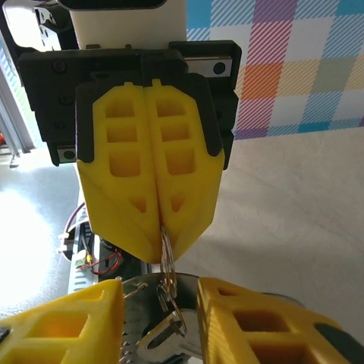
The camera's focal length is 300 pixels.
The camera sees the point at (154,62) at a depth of 4.8 in.
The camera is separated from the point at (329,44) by 27.0 in.
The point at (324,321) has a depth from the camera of 2.7 in.
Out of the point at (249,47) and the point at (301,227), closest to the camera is the point at (301,227).
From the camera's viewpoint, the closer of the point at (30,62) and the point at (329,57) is the point at (30,62).
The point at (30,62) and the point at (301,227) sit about 21.1 in from each other.
